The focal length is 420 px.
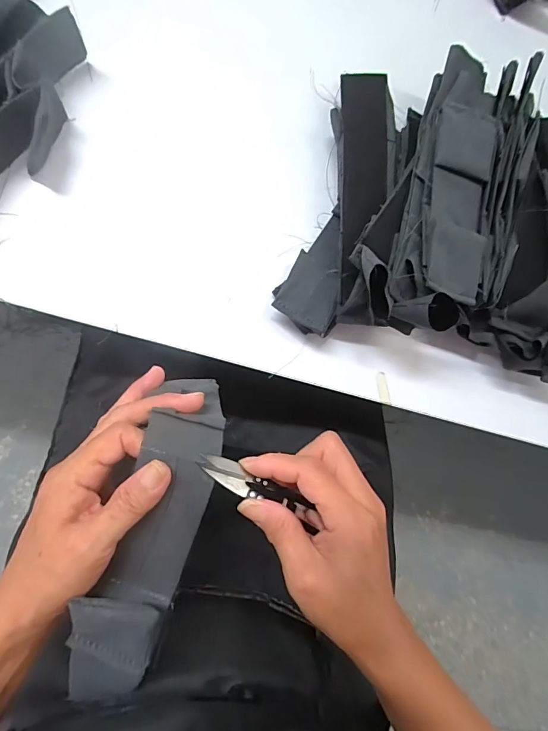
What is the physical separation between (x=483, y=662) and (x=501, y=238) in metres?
1.402

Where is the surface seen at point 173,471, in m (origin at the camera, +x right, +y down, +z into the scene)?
(-0.056, 0.059, 0.234)

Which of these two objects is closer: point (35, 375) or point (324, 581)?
point (324, 581)

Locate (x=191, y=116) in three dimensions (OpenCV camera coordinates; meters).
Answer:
(-0.071, -0.214, 0.361)

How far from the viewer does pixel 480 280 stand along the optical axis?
30.8cm

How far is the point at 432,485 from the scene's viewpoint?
1253 mm

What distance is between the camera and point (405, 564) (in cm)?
122.9

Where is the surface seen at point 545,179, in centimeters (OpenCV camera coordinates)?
(22.3, -15.3, 34.5)

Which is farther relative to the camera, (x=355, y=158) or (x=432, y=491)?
(x=432, y=491)

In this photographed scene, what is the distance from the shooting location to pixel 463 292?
30.3 cm

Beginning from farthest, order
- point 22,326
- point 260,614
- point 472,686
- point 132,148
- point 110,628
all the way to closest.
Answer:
point 472,686, point 22,326, point 132,148, point 260,614, point 110,628

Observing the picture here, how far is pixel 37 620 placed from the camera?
0.675ft

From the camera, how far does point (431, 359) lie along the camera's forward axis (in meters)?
0.380

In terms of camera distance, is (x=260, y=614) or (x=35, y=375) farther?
(x=35, y=375)

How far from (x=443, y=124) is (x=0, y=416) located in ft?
3.607

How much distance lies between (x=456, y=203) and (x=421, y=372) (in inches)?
5.62

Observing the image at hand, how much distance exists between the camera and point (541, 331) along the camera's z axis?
350 mm

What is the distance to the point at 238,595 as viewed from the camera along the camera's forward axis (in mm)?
301

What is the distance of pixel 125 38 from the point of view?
34.2cm

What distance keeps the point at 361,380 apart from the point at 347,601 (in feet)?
0.619

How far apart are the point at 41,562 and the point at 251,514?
10.6 cm

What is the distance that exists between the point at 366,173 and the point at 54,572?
1.082ft

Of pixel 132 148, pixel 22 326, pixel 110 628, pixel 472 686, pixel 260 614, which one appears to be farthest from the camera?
pixel 472 686
